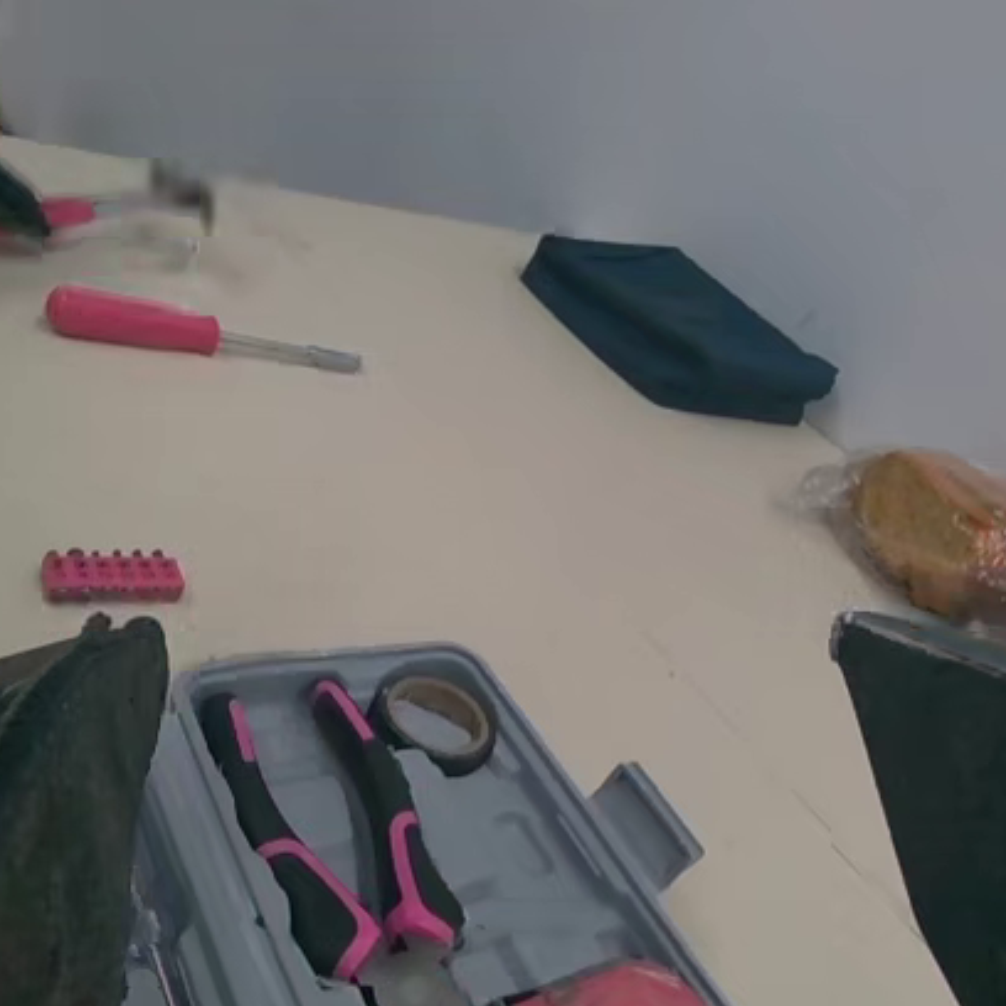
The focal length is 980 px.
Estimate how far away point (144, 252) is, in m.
0.588
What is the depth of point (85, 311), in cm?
47.5
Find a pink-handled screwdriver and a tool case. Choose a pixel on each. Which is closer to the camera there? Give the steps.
Pink-handled screwdriver: pixel (87, 314), depth ~ 47.6 cm
Tool case: pixel (560, 874), depth ~ 30.2 cm
Compare the depths: 30.2 < 47.6
Closer to the camera: tool case
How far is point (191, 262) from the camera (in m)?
0.602
